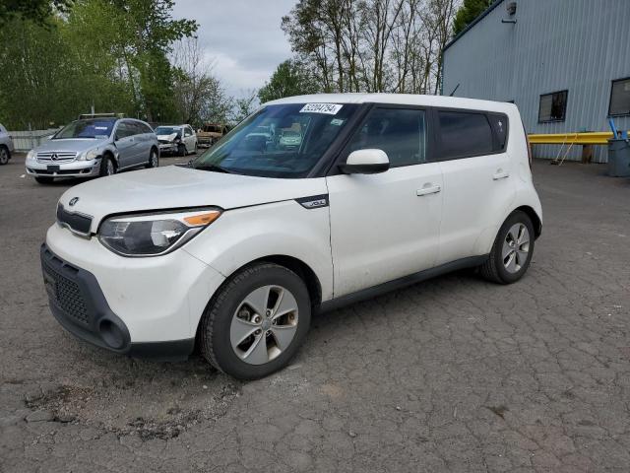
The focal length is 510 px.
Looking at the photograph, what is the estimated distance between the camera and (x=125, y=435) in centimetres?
256

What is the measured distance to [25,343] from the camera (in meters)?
3.57

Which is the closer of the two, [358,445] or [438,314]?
[358,445]

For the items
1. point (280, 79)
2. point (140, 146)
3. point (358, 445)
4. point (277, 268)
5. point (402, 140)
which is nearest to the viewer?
point (358, 445)

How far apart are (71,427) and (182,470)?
2.43ft

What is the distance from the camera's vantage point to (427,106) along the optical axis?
4004 millimetres

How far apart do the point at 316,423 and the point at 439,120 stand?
2573mm

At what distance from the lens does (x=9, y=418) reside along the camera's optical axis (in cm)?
270

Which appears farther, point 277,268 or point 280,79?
point 280,79

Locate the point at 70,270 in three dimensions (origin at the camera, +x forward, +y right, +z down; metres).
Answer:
(2.85, -1.38, 0.19)

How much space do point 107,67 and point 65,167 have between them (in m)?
29.1

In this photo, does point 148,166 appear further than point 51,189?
Yes

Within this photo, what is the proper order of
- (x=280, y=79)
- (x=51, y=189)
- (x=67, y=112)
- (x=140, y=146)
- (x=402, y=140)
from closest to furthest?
(x=402, y=140) → (x=51, y=189) → (x=140, y=146) → (x=67, y=112) → (x=280, y=79)

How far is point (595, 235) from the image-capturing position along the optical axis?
6906mm

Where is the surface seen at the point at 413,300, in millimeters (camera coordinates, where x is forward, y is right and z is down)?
(4457, 871, 559)

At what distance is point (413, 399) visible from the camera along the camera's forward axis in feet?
9.41

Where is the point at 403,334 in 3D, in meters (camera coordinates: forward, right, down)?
(3.74, 0.65, 0.72)

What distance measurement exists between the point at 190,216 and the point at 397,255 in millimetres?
1616

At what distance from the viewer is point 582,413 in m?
2.72

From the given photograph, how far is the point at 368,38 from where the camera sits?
40.1 meters

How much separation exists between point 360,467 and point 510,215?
308 cm

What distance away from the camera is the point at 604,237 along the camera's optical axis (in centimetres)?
673

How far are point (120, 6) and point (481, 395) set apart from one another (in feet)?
140
